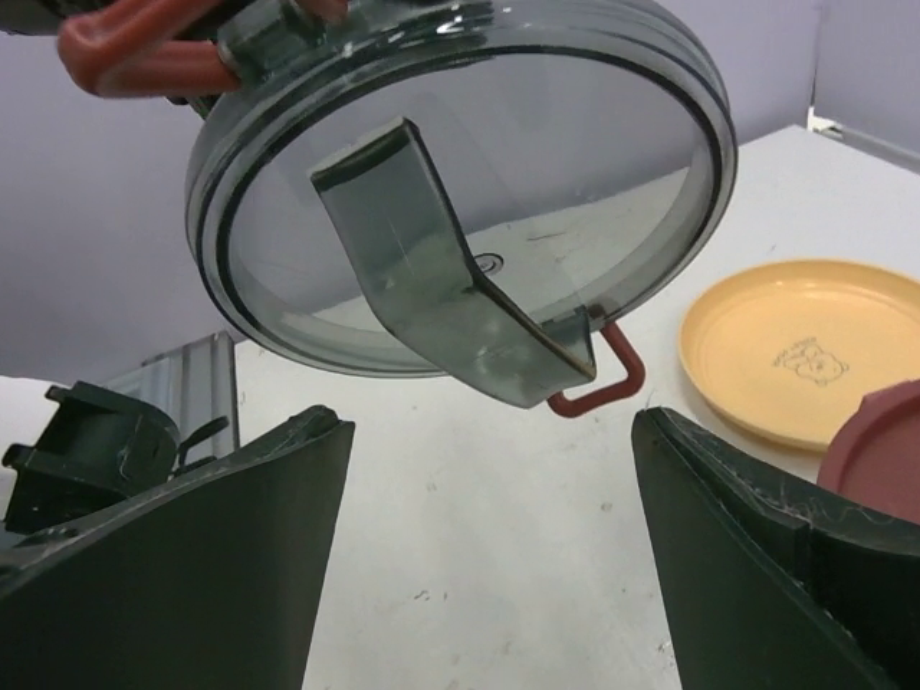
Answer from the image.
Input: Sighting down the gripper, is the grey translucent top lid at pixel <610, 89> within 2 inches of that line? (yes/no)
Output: no
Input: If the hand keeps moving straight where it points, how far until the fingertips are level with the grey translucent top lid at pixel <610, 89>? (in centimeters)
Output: 4.7 centimeters
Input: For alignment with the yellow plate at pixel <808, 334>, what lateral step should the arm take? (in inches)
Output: right: 9.5 inches
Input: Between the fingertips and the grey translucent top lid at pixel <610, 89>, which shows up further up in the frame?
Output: the grey translucent top lid at pixel <610, 89>
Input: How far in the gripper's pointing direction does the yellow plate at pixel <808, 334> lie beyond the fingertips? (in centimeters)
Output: 23.4 centimeters
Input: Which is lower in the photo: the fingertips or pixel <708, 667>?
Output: pixel <708, 667>
